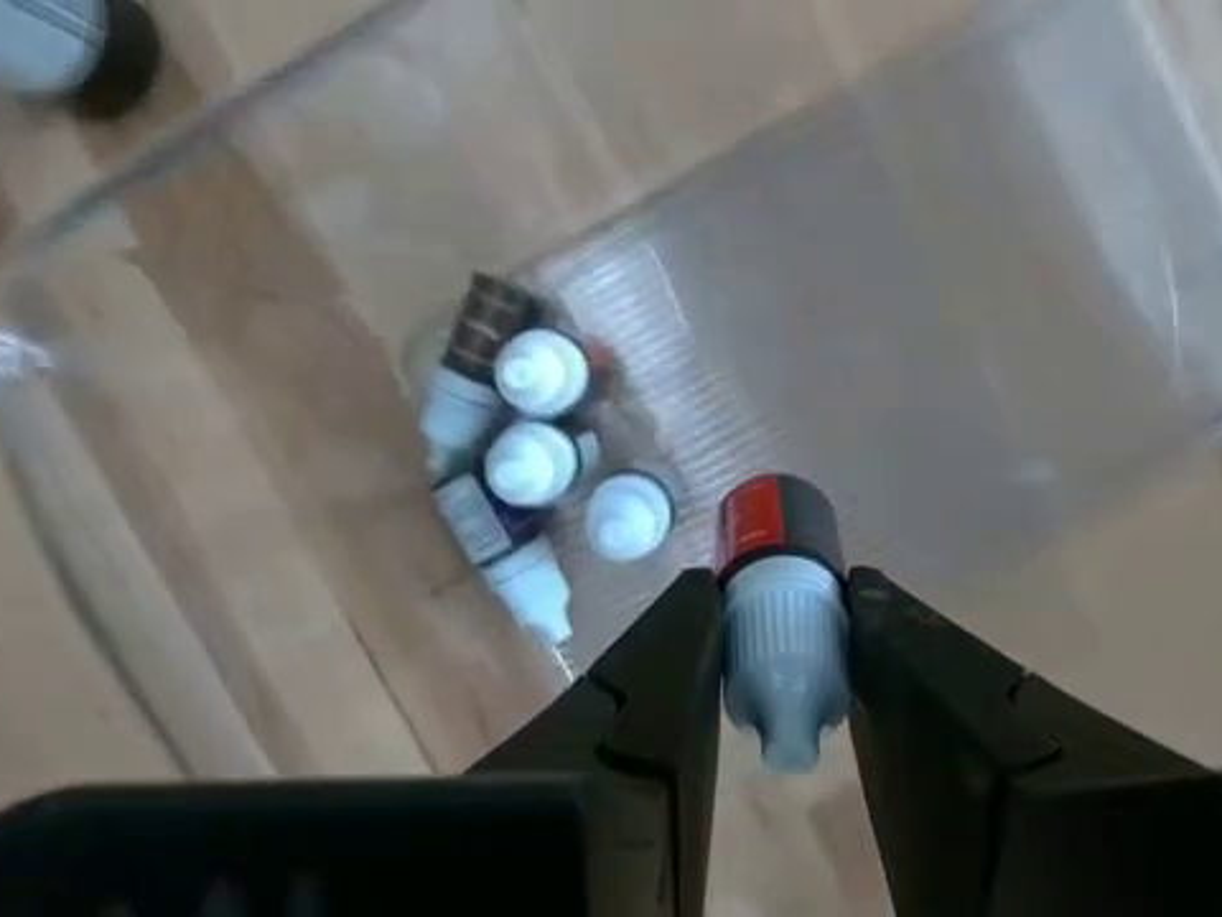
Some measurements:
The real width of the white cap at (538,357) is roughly nineteen millimetres.
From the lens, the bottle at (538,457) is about one hundred seventy-seven millimetres away.
